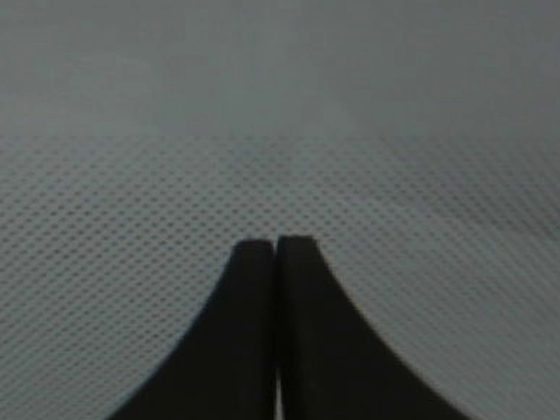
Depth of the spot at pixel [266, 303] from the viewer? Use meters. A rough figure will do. 0.10
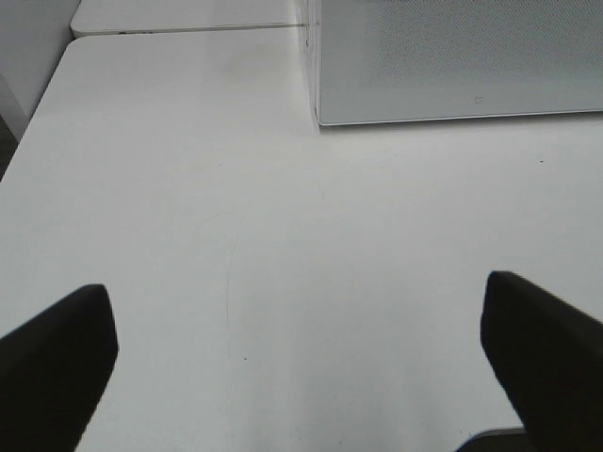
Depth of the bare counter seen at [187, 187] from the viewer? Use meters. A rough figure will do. 0.50
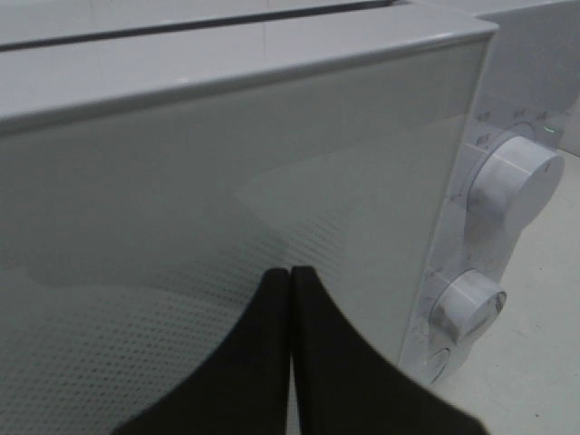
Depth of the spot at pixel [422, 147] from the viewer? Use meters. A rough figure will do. 0.13
